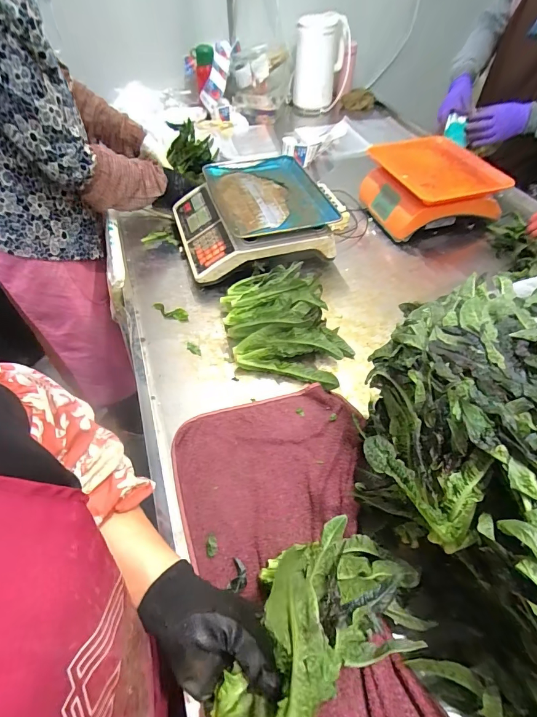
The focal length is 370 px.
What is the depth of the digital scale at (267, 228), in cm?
86.3
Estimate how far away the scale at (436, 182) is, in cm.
92.3
